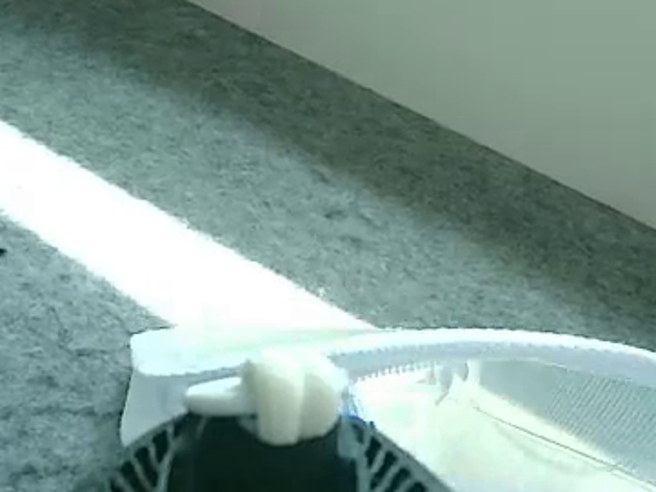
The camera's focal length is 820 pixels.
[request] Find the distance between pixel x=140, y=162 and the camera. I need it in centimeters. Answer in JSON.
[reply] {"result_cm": 43.1}
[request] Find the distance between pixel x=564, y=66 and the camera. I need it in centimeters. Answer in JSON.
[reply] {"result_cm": 48.9}
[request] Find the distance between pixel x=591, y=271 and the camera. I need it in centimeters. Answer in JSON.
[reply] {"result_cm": 46.2}
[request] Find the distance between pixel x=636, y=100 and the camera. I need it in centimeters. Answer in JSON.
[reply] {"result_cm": 48.2}
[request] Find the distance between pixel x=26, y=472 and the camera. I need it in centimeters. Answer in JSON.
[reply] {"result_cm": 28.3}
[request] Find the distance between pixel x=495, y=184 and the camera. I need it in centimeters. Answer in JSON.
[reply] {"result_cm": 50.5}
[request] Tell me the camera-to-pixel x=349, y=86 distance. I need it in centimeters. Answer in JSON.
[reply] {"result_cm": 54.9}
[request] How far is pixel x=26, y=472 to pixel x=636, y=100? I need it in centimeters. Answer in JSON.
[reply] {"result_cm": 38.3}
